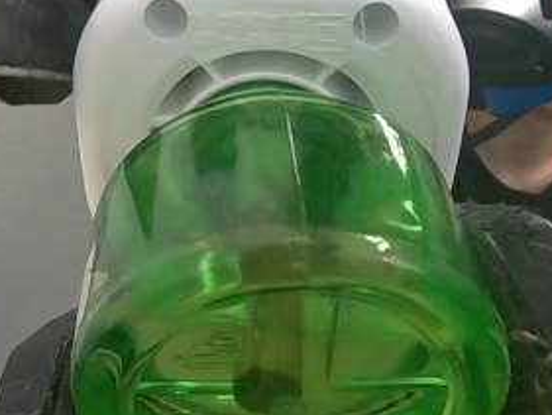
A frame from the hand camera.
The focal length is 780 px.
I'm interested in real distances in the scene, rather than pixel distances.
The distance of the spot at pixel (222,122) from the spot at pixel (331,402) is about 0.031 m.
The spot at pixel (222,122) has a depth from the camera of 0.081 m.
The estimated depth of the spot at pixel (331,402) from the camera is 0.077 m.
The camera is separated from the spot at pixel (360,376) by 0.075 m.
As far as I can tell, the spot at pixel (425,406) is 0.077 m from the camera.
